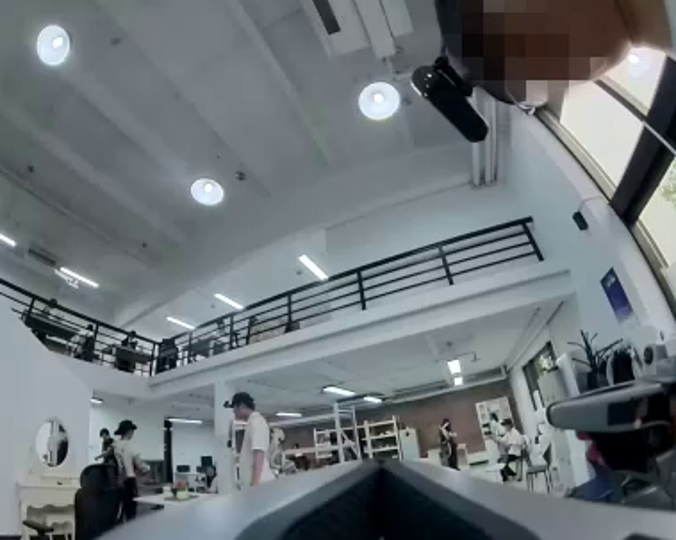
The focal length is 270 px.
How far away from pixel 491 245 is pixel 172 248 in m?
6.85

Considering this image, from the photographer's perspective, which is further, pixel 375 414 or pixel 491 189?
pixel 375 414

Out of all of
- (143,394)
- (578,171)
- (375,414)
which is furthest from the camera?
(375,414)

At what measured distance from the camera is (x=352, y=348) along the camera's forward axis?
3.40 metres

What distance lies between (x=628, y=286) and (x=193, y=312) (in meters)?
9.59

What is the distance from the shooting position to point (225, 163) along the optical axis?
16.434 feet

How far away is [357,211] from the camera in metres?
4.84

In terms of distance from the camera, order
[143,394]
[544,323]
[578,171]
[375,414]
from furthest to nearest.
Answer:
1. [375,414]
2. [143,394]
3. [544,323]
4. [578,171]

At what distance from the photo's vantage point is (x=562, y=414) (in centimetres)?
17.0

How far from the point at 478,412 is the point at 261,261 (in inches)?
264.79

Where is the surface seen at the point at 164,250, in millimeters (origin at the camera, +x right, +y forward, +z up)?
(-4255, 6362, 614)

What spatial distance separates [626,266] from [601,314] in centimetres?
69.4

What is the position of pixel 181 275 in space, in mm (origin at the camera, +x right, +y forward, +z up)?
(-3763, 6244, -14)

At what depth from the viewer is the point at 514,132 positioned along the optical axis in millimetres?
3193

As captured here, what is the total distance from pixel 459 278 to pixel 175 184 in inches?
215.12

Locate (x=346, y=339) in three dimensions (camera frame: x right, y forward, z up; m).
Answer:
(0.105, 3.485, -0.915)

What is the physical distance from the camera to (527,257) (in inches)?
126.69

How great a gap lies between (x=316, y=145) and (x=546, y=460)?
665.8 cm

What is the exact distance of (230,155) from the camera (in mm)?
4919

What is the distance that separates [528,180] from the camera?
10.412ft

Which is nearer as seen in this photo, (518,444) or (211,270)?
(518,444)

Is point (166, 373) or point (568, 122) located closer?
point (568, 122)

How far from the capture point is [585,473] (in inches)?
65.90
